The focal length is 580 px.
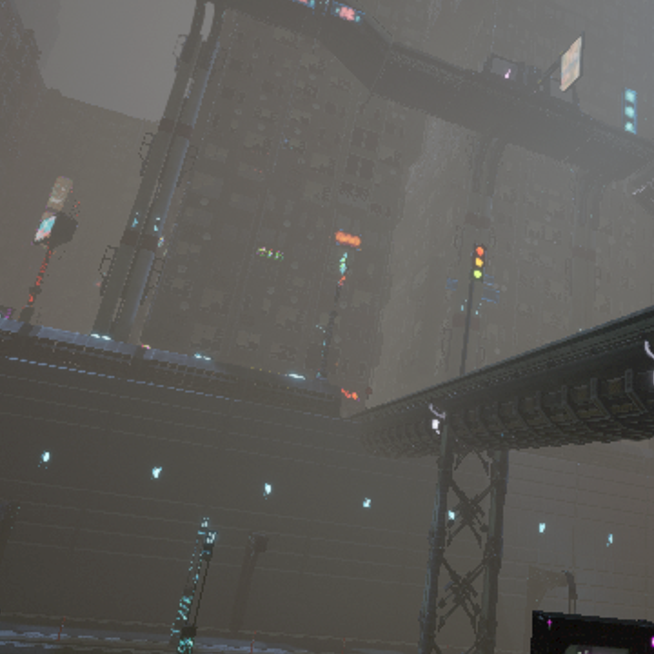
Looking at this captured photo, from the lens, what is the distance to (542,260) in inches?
2200

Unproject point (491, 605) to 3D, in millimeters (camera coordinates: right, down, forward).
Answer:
(6623, 10987, 22795)

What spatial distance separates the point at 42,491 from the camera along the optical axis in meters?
32.6

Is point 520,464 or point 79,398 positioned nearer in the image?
point 79,398

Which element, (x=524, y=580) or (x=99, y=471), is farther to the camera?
(x=524, y=580)

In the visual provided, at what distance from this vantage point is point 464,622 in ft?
117

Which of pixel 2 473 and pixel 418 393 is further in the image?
pixel 2 473

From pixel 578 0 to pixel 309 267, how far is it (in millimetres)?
51692

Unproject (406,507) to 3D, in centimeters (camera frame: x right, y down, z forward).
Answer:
(515, 1118, 3637)

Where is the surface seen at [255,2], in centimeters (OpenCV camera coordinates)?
(-513, -2445, 4380)

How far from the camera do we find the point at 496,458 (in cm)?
2475

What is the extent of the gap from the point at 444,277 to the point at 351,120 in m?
17.3

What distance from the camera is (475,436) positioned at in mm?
21786

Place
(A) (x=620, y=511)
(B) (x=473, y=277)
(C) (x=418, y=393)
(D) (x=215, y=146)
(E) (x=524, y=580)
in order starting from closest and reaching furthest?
(C) (x=418, y=393) < (B) (x=473, y=277) < (E) (x=524, y=580) < (A) (x=620, y=511) < (D) (x=215, y=146)

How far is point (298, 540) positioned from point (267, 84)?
131ft

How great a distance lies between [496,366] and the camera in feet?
60.9

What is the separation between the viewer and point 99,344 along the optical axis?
35498mm

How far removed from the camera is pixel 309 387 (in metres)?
37.3

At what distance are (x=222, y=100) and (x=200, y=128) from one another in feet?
15.8

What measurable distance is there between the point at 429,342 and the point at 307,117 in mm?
23491

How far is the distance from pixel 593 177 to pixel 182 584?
4440 cm

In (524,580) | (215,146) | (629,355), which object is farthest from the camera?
(215,146)

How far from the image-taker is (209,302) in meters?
48.3
